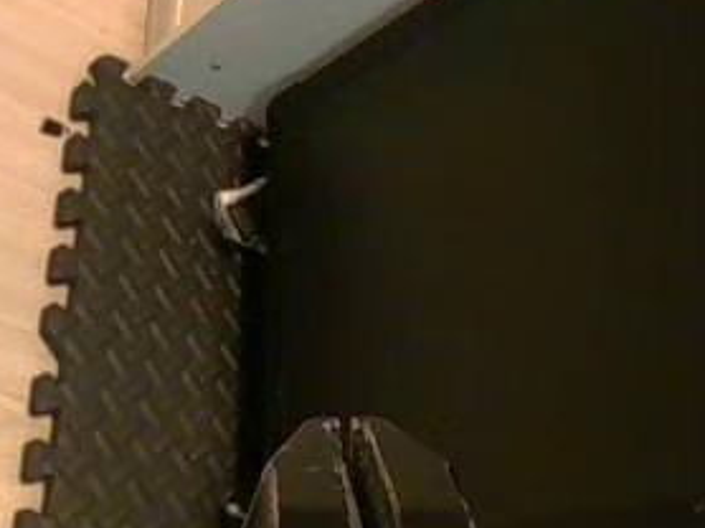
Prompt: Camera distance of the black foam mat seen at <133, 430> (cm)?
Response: 83.5cm.

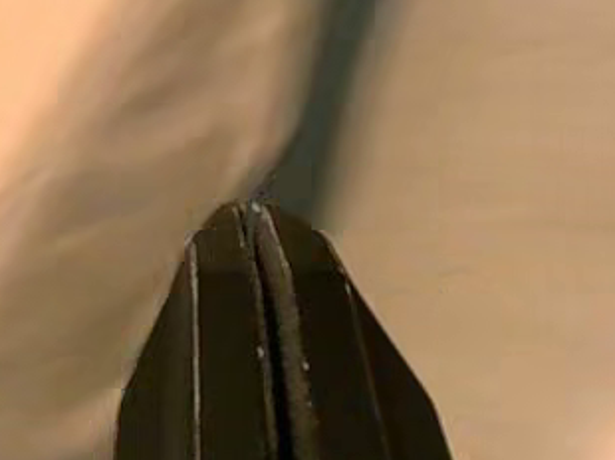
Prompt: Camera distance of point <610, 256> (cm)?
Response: 86.0cm.

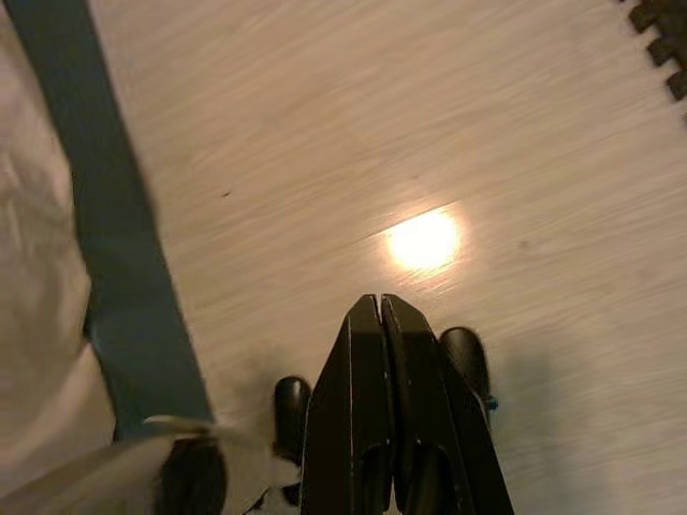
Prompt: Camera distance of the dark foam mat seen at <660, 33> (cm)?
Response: 59.2cm.

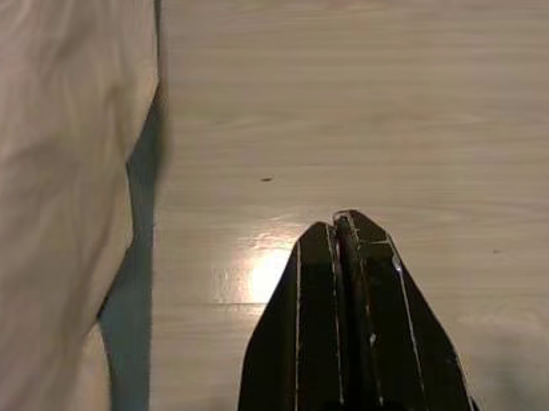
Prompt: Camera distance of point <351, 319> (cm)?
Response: 7.8cm.

